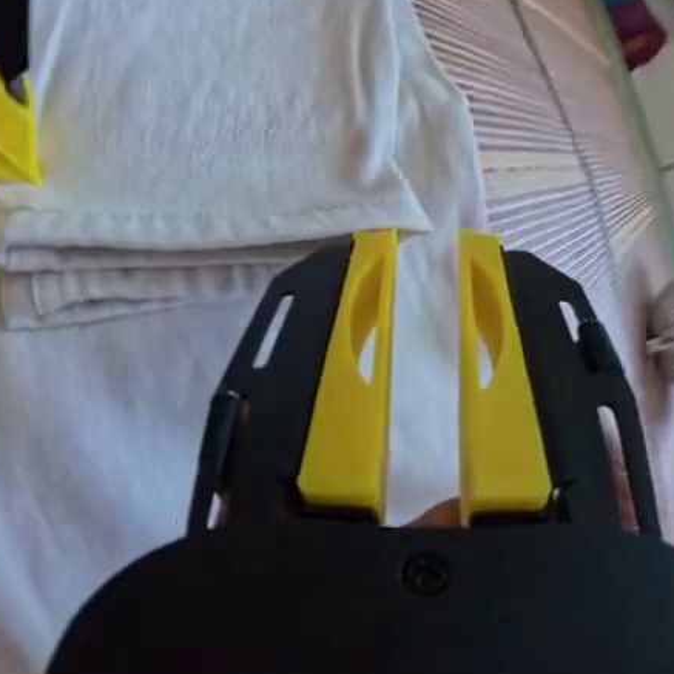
Question: i need the depth for the surface at (x=333, y=212)
Answer: It's about 22.8 centimeters away.

Question: i need the depth for the surface at (x=233, y=182)
Answer: It's about 20.4 centimeters away.

Question: i need the depth for the surface at (x=134, y=131)
Answer: It's about 17.9 centimeters away.

Question: i need the depth for the surface at (x=551, y=37)
Answer: It's about 71.6 centimeters away.

Question: i need the depth for the surface at (x=326, y=22)
Answer: It's about 23.6 centimeters away.

Question: i need the depth for the surface at (x=559, y=204)
Answer: It's about 54.5 centimeters away.

